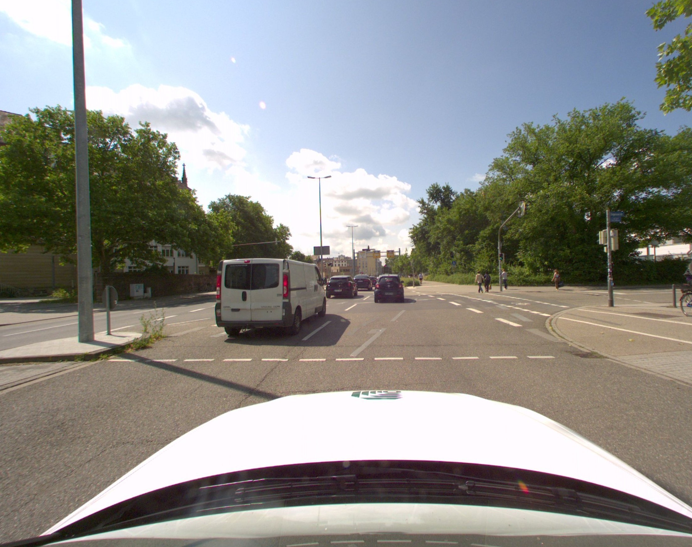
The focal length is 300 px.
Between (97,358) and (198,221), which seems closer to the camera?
(97,358)

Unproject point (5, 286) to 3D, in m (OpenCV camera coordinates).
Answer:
(-35.79, 1.34, 35.58)

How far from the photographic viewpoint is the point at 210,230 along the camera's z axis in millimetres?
31266

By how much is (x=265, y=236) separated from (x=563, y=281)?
163 ft

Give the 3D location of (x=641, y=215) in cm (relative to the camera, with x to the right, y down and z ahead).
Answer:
(2744, -533, 2583)

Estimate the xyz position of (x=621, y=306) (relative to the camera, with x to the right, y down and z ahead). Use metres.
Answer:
(10.77, 1.28, 10.91)

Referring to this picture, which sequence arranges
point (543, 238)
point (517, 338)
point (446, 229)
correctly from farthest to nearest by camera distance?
1. point (446, 229)
2. point (543, 238)
3. point (517, 338)

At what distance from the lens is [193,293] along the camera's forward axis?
38104 mm

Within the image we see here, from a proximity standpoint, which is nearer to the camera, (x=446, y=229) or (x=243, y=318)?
(x=243, y=318)

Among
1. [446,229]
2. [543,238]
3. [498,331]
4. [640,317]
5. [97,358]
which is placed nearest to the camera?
[97,358]

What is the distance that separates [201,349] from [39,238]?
2871 centimetres

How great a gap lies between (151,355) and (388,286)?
11608 mm

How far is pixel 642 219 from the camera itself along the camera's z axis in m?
24.9

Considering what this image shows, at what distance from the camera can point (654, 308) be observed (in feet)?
31.7

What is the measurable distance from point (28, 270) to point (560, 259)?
182ft

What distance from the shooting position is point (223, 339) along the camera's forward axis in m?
7.56

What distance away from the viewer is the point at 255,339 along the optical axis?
24.6ft

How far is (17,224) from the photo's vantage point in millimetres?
21605

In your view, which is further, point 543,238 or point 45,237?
point 543,238

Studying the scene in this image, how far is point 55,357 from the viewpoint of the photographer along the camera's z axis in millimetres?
6121

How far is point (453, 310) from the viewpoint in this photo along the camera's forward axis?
11919mm

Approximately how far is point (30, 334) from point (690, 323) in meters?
19.2

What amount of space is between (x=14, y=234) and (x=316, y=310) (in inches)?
999
